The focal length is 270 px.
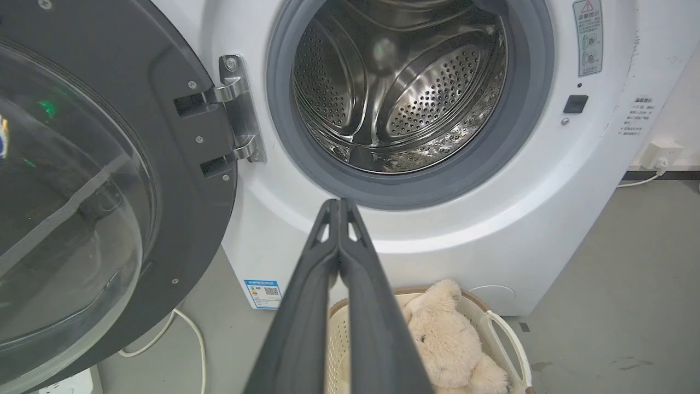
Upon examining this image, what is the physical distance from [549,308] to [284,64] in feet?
2.44

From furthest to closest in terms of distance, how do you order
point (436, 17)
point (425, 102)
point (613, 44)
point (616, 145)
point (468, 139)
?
point (425, 102)
point (436, 17)
point (468, 139)
point (616, 145)
point (613, 44)

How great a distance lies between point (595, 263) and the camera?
67.4 cm

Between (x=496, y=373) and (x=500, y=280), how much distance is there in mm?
168

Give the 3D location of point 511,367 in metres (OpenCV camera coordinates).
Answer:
(0.252, 0.268, 0.387)

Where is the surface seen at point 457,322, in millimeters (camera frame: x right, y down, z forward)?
(172, 201, 399)

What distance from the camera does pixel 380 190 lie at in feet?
1.43

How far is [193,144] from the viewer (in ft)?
0.95

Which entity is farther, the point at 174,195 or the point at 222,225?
the point at 222,225

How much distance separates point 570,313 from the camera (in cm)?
57.9

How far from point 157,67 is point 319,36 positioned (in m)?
0.44

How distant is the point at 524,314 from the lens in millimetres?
552

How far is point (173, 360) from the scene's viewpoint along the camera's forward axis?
1.816ft

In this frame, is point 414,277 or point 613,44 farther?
point 414,277

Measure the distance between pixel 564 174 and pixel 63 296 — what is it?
2.056ft

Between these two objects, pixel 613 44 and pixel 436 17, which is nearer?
pixel 613 44

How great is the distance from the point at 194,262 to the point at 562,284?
0.80m

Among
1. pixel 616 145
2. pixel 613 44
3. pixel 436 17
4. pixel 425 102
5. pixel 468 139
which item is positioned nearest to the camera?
pixel 613 44

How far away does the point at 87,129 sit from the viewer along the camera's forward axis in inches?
8.87

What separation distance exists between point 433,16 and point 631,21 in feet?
1.35

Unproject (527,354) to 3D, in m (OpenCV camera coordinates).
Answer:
(0.373, 0.334, 0.521)

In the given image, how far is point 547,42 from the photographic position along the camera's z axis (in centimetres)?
27.1

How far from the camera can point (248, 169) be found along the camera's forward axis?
395mm
